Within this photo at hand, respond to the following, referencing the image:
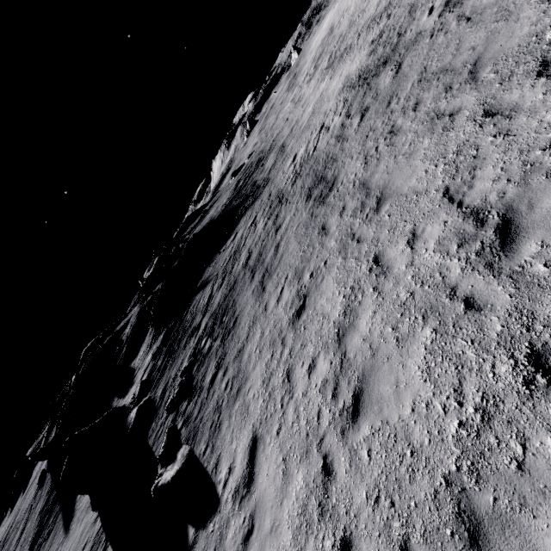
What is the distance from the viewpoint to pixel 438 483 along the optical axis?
3.83 meters

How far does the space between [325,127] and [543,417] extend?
18576 millimetres

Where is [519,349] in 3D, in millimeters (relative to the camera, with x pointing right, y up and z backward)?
(3353, -1023, -3785)

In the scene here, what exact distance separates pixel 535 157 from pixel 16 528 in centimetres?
6249

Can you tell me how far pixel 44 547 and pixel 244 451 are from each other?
1063 inches

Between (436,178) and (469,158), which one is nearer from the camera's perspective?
(469,158)

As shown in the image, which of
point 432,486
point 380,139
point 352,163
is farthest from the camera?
point 352,163

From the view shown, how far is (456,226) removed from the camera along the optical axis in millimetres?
5629

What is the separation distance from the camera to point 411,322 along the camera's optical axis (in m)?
5.44

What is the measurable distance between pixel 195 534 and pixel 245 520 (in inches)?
108

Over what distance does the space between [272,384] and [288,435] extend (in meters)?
1.86

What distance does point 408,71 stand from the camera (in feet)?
36.4

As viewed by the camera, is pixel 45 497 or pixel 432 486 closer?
pixel 432 486

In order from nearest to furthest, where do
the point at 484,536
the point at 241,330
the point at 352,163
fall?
the point at 484,536 < the point at 352,163 < the point at 241,330

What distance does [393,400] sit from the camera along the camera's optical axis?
498cm

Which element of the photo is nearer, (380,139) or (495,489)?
(495,489)

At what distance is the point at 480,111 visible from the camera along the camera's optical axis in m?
6.61

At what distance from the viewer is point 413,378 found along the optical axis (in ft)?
15.9

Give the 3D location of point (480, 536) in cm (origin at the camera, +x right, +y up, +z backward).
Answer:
(242, -308, -325)

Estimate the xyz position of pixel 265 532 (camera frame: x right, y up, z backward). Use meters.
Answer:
(-0.22, -5.63, -6.04)

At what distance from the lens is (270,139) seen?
4281cm

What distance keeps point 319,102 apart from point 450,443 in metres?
26.2

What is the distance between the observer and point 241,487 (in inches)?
294
